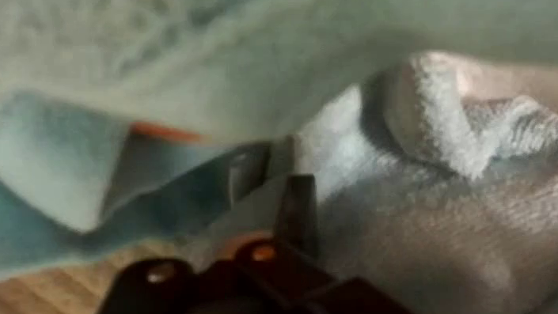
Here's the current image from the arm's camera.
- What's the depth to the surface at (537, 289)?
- About 0.132 meters
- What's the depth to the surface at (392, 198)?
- About 0.144 meters
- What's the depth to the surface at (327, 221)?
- About 0.147 meters
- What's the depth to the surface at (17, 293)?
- About 0.166 meters
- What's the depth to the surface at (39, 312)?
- About 0.166 meters
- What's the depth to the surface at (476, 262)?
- About 0.132 meters
